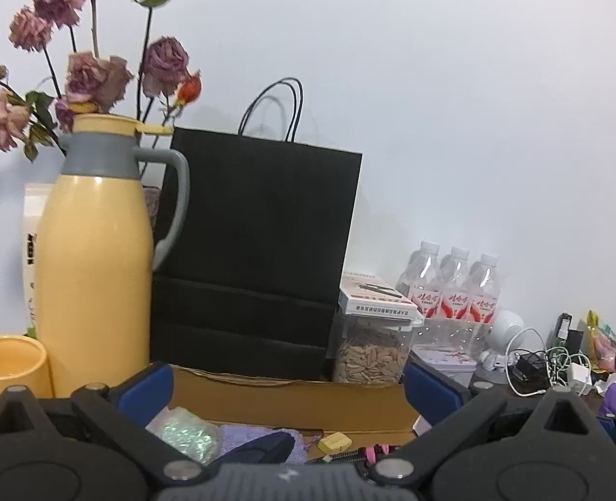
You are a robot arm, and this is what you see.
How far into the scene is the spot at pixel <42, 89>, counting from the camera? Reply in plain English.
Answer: Relative to the camera, the spot at pixel <42, 89> sits at a depth of 0.467m.
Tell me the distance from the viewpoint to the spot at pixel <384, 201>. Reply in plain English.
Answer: The estimated depth of the spot at pixel <384, 201> from the camera is 0.587m.
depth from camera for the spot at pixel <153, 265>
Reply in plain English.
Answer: The depth of the spot at pixel <153, 265> is 0.350m.
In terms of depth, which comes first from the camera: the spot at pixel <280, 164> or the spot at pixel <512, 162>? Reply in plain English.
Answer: Between the spot at pixel <280, 164> and the spot at pixel <512, 162>, the one closer to the camera is the spot at pixel <280, 164>.
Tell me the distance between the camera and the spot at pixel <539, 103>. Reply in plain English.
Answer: The spot at pixel <539, 103> lies at roughly 0.590m from the camera.
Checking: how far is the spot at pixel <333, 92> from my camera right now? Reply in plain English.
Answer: From the viewpoint of this photo, the spot at pixel <333, 92> is 0.544m away.
